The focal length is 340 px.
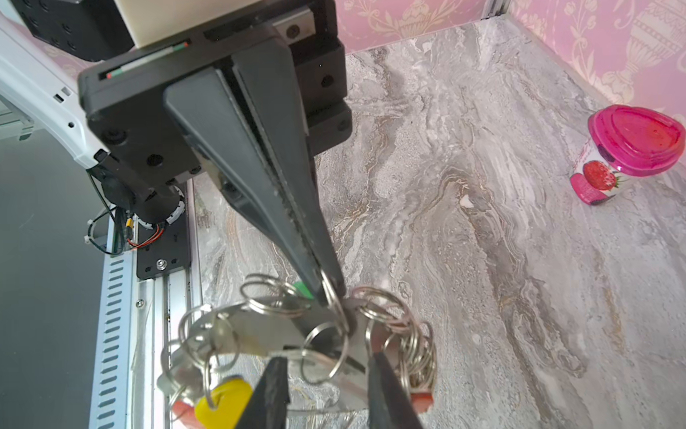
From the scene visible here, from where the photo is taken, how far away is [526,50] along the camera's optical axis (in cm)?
66.9

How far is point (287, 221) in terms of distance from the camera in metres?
0.10

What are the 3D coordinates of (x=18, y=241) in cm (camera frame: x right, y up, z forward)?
(-48.1, -3.7, 48.1)

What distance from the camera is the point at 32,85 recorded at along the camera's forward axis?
0.31 m

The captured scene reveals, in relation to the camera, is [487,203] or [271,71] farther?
[487,203]

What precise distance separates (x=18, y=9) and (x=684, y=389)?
2.155 ft

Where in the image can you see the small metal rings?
(330,298)

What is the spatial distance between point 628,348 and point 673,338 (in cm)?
5.3

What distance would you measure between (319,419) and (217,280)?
200 millimetres

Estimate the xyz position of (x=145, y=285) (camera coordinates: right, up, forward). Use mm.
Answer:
(-265, -87, 448)

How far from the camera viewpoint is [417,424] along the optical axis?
0.241 ft

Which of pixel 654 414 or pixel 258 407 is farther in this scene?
pixel 654 414

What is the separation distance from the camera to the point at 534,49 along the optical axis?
26.41 inches

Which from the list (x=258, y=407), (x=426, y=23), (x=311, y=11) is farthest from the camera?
(x=426, y=23)

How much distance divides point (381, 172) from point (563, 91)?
0.37 m

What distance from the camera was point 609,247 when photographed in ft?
1.53

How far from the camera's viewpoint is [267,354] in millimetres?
115

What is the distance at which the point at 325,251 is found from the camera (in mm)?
103
